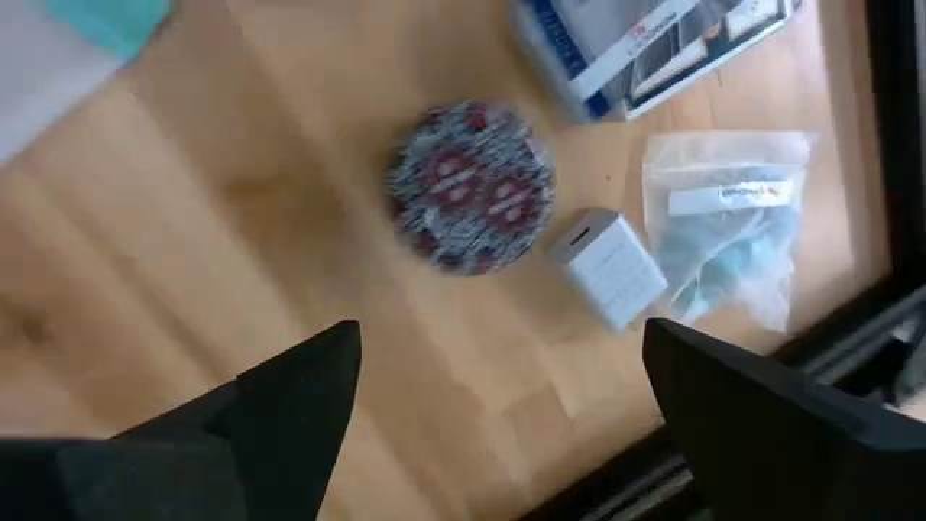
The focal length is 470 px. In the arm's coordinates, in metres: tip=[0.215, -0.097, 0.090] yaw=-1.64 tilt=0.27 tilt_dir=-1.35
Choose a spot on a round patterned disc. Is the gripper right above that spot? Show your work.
Round patterned disc: at (470, 175)
Spot straight below the gripper: (447, 265)
Gap right in the picture ≈ 0.009 m
Gap up in the picture ≈ 0.032 m
Picture right, in the arm's axes = (cos(yaw), sin(yaw)) = (cos(-1.64), sin(-1.64)) = (-0.069, -0.998)
Picture up, in the arm's axes = (-sin(yaw), cos(yaw)) = (0.998, -0.069)
Move = gap right × picture right + gap up × picture up = 0.009 × (-0.069, -0.998) + 0.032 × (0.998, -0.069) = (0.031, -0.011) m
Goal = tip + move = (0.215, -0.097) + (0.031, -0.011) = (0.246, -0.108) m
Length of the move = √(0.031² + (-0.011)²) = 0.033 m
Lined up (within 0.02 m)? 0.033 ≥ 0.02, so no
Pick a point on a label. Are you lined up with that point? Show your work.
Label: at (757, 194)
Spot straight below the gripper: (447, 265)
Gap right in the picture ≈ 0.167 m
Gap up in the picture ≈ 0.016 m
Picture right, in the arm's axes = (cos(yaw), sin(yaw)) = (cos(-1.64), sin(-1.64)) = (-0.069, -0.998)
Picture up, in the arm's axes = (-sin(yaw), cos(yaw)) = (0.998, -0.069)
Move = gap right × picture right + gap up × picture up = 0.167 × (-0.069, -0.998) + 0.016 × (0.998, -0.069) = (0.004, -0.168) m
Goal = tip + move = (0.215, -0.097) + (0.004, -0.168) = (0.219, -0.265) m
Length of the move = √(0.004² + (-0.168)²) = 0.168 m
Lined up (within 0.02 m)? 0.168 ≥ 0.02, so no
